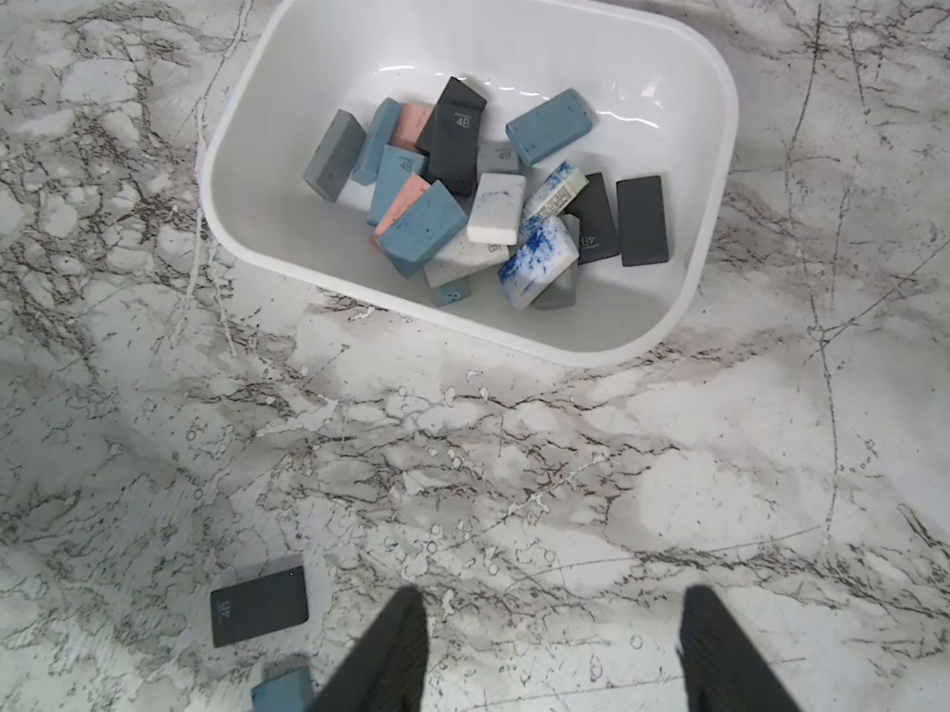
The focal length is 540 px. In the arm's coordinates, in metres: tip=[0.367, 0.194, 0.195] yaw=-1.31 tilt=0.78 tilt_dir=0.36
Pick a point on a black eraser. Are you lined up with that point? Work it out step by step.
Black eraser: at (638, 196)
Where the gripper would land if it went straight down: (595, 548)
Error right in the picture ≈ 0.027 m
Error up in the picture ≈ 0.170 m
Picture right, in the arm's axes = (cos(yaw), sin(yaw)) = (cos(-1.31), sin(-1.31)) = (0.258, -0.966)
Picture up, in the arm's axes = (-sin(yaw), cos(yaw)) = (0.966, 0.258)
Move = error right × picture right + error up × picture up = 0.027 × (0.258, -0.966) + 0.170 × (0.966, 0.258) = (0.171, 0.018) m
New position = tip + move = (0.367, 0.194) + (0.171, 0.018) = (0.538, 0.212) m
Distance to move = √(0.171² + 0.018²) = 0.172 m
Lined up (within 0.02 m)? 0.172 ≥ 0.02, so no
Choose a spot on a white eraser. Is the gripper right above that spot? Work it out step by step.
White eraser: at (499, 192)
Where the gripper would land if it went straight down: (595, 548)
Error right in the picture ≈ -0.048 m
Error up in the picture ≈ 0.166 m
Picture right, in the arm's axes = (cos(yaw), sin(yaw)) = (cos(-1.31), sin(-1.31)) = (0.258, -0.966)
Picture up, in the arm's axes = (-sin(yaw), cos(yaw)) = (0.966, 0.258)
Move = error right × picture right + error up × picture up = -0.048 × (0.258, -0.966) + 0.166 × (0.966, 0.258) = (0.148, 0.089) m
New position = tip + move = (0.367, 0.194) + (0.148, 0.089) = (0.515, 0.283) m
Distance to move = √(0.148² + 0.089²) = 0.173 m
Lined up (within 0.02 m)? 0.173 ≥ 0.02, so no
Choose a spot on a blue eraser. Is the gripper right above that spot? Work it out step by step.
Blue eraser: at (557, 122)
Where the gripper would land if it went straight down: (595, 548)
Error right in the picture ≈ -0.018 m
Error up in the picture ≈ 0.213 m
Picture right, in the arm's axes = (cos(yaw), sin(yaw)) = (cos(-1.31), sin(-1.31)) = (0.258, -0.966)
Picture up, in the arm's axes = (-sin(yaw), cos(yaw)) = (0.966, 0.258)
Move = error right × picture right + error up × picture up = -0.018 × (0.258, -0.966) + 0.213 × (0.966, 0.258) = (0.201, 0.072) m
New position = tip + move = (0.367, 0.194) + (0.201, 0.072) = (0.568, 0.266) m
Distance to move = √(0.201² + 0.072²) = 0.214 m
Lined up (within 0.02 m)? 0.214 ≥ 0.02, so no
